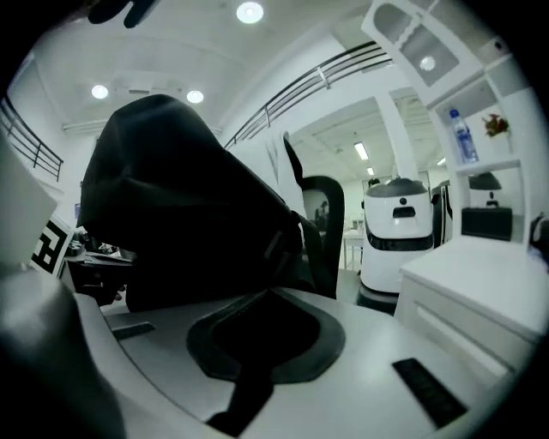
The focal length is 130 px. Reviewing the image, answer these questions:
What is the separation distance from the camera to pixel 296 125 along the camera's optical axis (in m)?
1.954

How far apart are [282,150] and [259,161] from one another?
2.01 inches

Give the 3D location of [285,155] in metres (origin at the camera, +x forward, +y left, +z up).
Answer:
(0.236, -0.026, 0.131)

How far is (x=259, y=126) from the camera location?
267.1 centimetres

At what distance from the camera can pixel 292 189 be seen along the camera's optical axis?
229 mm

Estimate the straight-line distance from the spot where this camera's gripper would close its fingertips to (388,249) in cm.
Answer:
105.3

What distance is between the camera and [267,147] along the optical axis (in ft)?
0.782

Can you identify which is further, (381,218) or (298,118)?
(298,118)

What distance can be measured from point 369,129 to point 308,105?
1.615 metres

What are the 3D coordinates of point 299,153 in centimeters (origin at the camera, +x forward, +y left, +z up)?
(325.2, -75.6, 186.9)

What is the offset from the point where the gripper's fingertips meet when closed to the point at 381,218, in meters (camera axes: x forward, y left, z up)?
(0.658, -0.788, 0.081)

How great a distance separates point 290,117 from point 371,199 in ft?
7.061

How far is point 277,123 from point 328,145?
1490mm

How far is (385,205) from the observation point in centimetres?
73.1

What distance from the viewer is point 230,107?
11.053 feet

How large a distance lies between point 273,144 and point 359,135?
350.1 centimetres

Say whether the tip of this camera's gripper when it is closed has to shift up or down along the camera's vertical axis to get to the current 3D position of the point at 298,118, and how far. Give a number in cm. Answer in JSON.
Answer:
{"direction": "up", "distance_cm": 187.0}

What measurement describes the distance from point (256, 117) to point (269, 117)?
1.661 feet

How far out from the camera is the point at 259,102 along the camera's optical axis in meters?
2.550

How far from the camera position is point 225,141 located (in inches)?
146.34

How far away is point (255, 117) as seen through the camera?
8.903ft

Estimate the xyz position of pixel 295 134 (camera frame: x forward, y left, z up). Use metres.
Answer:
(2.142, -0.440, 1.661)
